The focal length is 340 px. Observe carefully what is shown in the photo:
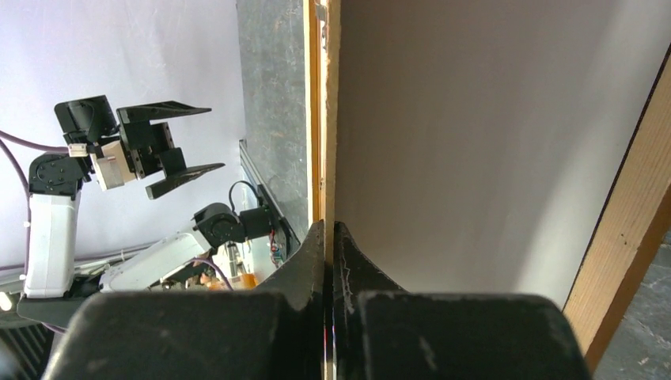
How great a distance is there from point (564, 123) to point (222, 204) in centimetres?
62.0

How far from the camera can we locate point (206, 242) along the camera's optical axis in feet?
2.11

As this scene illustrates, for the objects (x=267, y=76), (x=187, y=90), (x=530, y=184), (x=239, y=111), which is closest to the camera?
(x=530, y=184)

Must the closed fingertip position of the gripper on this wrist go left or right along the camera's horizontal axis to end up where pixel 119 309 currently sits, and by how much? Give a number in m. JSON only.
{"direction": "left", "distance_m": 0.019}

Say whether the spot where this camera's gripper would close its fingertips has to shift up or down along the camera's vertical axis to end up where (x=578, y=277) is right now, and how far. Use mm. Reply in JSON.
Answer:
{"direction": "down", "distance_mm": 28}

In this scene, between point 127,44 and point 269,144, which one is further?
point 127,44

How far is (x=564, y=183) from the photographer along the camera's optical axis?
0.18 m

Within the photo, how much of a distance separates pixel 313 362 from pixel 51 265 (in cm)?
66.5

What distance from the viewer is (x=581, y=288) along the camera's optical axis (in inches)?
6.88

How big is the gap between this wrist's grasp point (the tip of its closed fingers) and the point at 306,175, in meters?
0.36

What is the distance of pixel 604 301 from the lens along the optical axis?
16.2 cm

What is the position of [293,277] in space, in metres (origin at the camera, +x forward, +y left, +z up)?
(0.085, 0.010, -0.022)

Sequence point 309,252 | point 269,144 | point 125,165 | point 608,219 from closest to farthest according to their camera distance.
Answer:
point 309,252 < point 608,219 < point 125,165 < point 269,144

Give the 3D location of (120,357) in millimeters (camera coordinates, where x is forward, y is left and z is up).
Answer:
(30, 19, -15)

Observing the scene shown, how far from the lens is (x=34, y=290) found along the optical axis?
1.786 ft

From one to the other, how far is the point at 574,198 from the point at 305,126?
13.82 inches

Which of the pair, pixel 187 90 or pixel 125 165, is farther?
pixel 187 90

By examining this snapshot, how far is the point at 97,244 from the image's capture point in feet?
2.97

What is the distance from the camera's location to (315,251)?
0.11 meters

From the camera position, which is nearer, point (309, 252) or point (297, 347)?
point (297, 347)

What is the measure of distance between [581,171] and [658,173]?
0.03 meters

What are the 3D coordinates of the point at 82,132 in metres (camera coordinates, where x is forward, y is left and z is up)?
(0.516, 0.382, 0.089)

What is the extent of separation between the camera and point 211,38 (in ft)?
2.57

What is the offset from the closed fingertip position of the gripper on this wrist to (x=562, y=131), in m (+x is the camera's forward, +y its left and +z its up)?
(0.023, -0.118, 0.047)

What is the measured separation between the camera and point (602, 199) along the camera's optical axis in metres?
0.16

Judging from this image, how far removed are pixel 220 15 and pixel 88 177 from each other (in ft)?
1.51

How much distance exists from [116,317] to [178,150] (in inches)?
23.35
